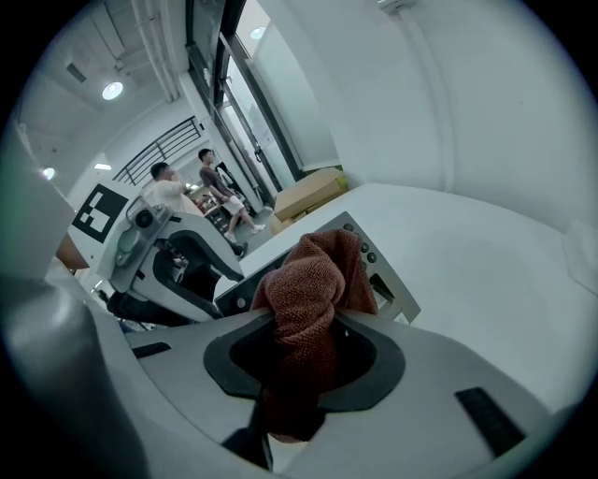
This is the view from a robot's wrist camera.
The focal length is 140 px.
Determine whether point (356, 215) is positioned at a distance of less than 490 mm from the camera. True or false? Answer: true
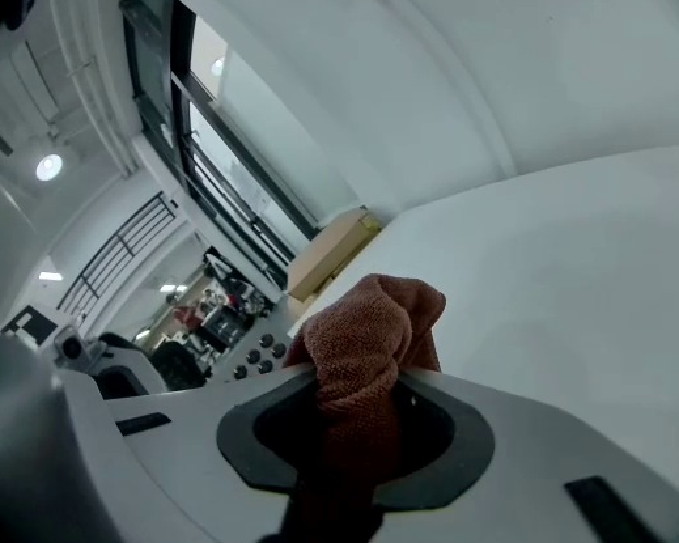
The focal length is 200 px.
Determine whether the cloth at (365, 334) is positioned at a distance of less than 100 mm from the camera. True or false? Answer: true
